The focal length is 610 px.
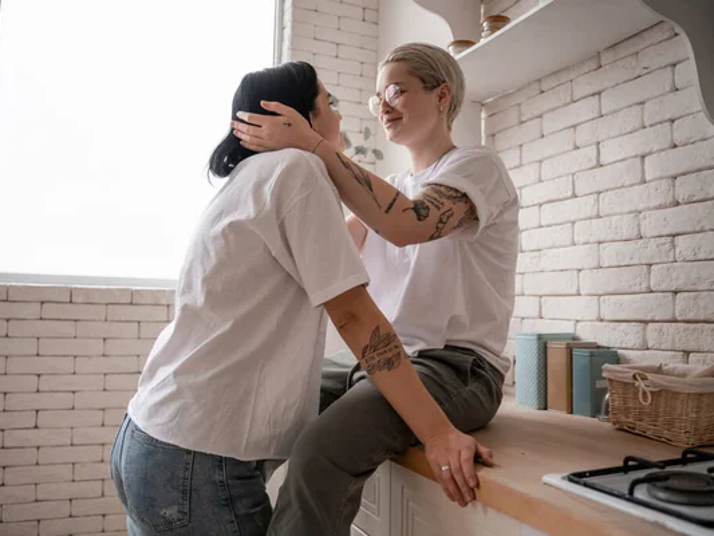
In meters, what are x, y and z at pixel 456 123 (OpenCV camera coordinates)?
(0.38, -0.56, 2.37)

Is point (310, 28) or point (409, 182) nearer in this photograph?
point (409, 182)

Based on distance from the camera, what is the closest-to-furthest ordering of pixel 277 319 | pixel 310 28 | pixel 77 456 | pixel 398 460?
pixel 277 319, pixel 398 460, pixel 77 456, pixel 310 28

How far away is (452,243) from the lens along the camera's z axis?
155 centimetres

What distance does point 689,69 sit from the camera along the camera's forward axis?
169cm

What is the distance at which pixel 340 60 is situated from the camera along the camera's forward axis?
10.6ft

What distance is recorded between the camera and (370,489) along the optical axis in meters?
1.52

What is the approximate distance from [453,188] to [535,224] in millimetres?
872

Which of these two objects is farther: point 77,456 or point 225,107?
point 225,107

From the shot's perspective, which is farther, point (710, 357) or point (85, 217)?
point (85, 217)

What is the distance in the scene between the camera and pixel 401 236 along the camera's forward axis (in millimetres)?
1375

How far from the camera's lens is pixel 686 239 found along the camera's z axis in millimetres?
1675

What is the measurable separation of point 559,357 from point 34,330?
6.87 ft

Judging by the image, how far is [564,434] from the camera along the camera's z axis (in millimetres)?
1497

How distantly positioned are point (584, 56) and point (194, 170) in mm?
1942

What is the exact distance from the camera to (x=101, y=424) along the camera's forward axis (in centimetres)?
264

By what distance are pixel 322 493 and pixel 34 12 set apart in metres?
2.74

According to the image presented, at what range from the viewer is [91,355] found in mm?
2639

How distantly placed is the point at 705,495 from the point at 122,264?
2.63 meters

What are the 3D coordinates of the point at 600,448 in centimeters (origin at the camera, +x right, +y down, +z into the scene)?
(54, 40, 135)

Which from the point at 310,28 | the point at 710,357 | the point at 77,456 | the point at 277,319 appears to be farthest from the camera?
the point at 310,28

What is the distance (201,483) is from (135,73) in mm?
2507

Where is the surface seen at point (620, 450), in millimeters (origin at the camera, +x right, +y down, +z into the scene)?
(567, 393, 1319)
